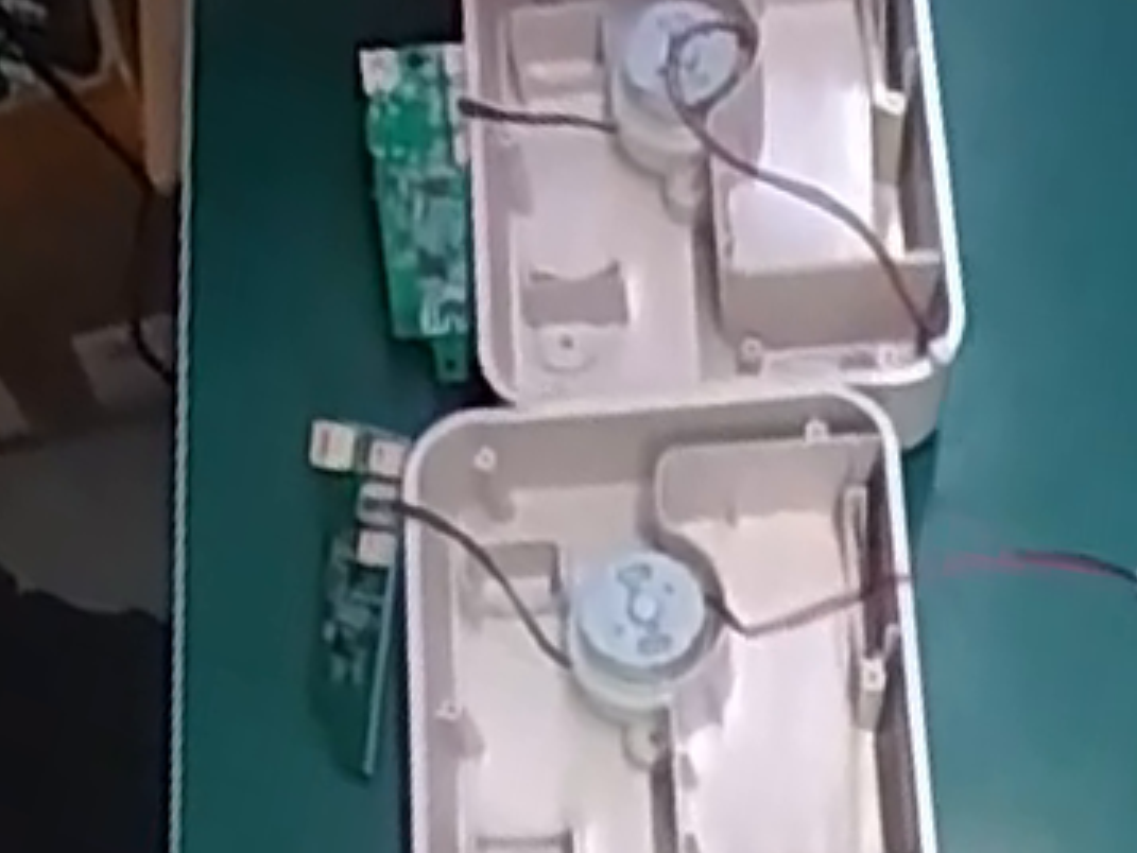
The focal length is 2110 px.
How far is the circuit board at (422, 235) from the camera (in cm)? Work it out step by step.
Edges: (420, 43), (442, 384)
True span ≈ 7.4 cm
Apparent span = √((442 - 420)² + (384 - 43)²) = 342 px
Distance from the camera = focal length · true span / apparent span = 2110 · 7.4 / 342 = 45.7 cm
